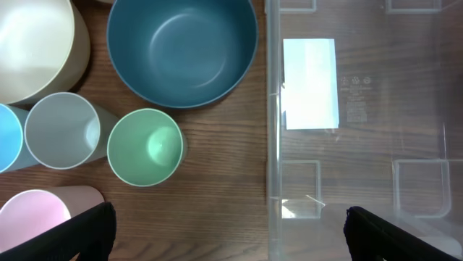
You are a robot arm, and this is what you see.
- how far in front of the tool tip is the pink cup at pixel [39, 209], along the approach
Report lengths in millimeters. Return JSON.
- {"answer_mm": 130}
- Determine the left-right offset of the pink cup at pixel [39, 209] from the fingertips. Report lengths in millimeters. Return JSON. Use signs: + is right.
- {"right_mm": -223}
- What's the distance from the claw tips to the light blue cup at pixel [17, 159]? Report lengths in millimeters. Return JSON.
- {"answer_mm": 255}
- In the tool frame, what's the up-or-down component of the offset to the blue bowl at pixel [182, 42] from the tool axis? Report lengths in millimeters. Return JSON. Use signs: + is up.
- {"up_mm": 40}
